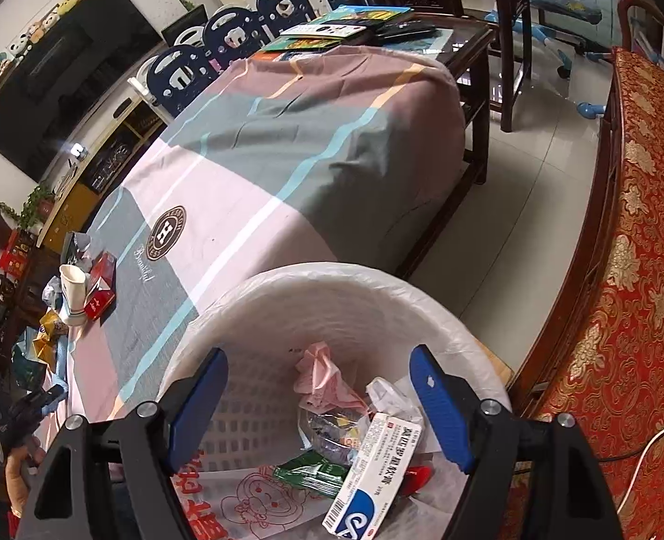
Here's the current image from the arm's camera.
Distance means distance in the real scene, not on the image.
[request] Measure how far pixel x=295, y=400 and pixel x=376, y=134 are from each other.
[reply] 33.2 centimeters
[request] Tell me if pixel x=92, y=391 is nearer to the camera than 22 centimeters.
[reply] no
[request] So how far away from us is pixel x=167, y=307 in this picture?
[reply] 27.0 centimeters
